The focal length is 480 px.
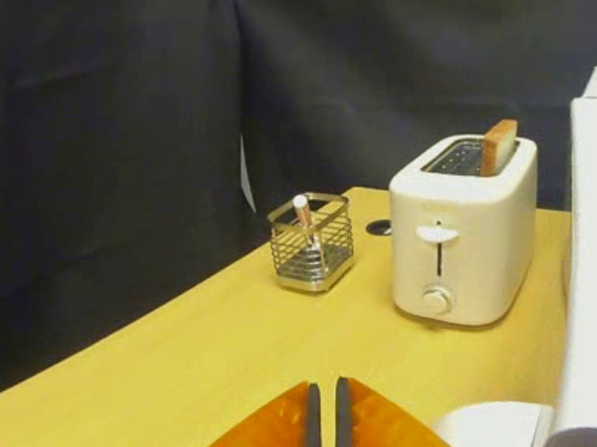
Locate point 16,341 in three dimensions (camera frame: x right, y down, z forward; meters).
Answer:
(-0.477, 0.234, 0.699)

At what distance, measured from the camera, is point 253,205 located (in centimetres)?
112.8

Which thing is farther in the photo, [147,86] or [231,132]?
[231,132]

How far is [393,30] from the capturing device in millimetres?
793

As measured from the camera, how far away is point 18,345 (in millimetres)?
702

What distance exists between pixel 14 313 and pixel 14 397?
1.027ft

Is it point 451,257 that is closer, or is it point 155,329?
point 451,257

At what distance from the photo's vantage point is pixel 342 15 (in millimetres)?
831

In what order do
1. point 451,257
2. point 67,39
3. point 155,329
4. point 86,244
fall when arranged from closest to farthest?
point 451,257 → point 155,329 → point 67,39 → point 86,244

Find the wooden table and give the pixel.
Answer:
[198, 369]

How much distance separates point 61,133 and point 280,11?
1.670 feet

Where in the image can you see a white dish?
(497, 428)

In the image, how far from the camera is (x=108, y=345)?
1.685 feet

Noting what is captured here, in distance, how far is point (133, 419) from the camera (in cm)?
39.1

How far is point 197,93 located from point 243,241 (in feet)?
1.255

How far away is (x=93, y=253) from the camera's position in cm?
79.4

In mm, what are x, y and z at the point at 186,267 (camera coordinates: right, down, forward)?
(-226, 104, 960)

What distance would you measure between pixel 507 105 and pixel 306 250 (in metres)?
0.471

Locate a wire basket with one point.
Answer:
[312,241]

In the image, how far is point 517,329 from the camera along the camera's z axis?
426 millimetres

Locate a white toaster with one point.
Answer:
(461, 229)
